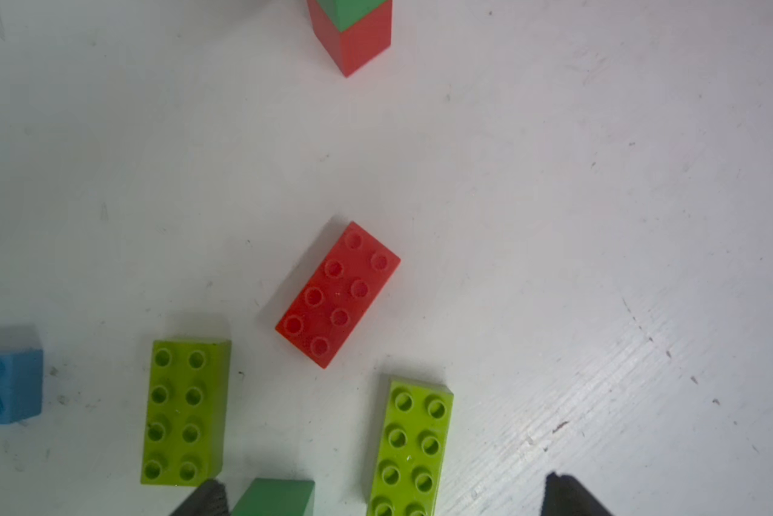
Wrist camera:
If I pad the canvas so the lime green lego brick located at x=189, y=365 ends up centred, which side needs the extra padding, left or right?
left
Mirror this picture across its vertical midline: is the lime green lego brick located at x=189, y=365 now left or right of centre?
right
